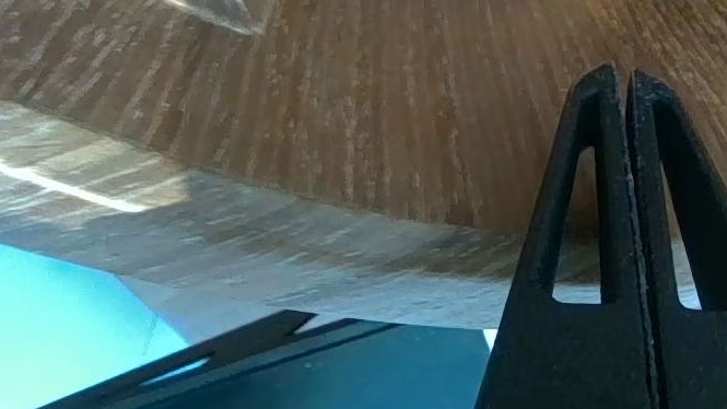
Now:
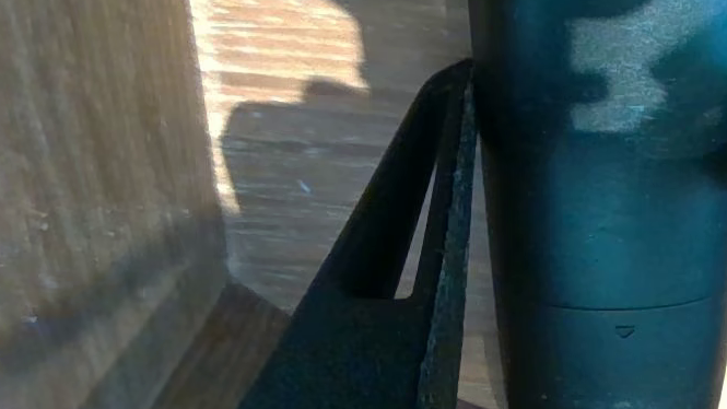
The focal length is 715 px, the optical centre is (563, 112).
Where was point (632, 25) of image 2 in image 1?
out of view
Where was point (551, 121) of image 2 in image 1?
out of view
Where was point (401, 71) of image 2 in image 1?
out of view
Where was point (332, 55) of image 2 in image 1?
out of view
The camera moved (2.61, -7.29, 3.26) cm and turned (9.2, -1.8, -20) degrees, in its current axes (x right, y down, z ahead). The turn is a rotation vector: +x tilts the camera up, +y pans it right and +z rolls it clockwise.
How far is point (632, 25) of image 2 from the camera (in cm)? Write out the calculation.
In image 1: out of view, so can't triangulate
Depth ≈ 10.0 cm
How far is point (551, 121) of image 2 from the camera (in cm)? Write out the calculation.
In image 1: out of view, so can't triangulate
Depth ≈ 10.9 cm
